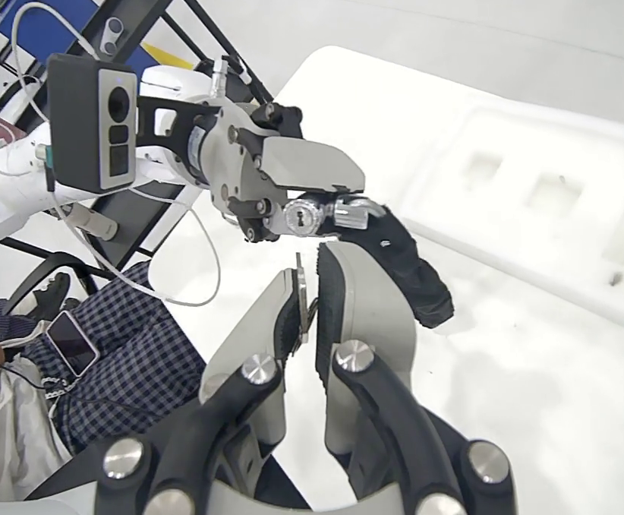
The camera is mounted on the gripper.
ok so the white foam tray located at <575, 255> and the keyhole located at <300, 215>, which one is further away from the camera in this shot the white foam tray
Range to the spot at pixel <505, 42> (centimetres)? 120.9 centimetres
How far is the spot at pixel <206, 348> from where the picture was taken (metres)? 0.607 metres
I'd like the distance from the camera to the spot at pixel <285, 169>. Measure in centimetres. 18.7 centimetres
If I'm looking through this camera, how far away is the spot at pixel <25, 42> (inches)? 62.3 inches
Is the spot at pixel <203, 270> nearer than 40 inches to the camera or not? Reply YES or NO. YES
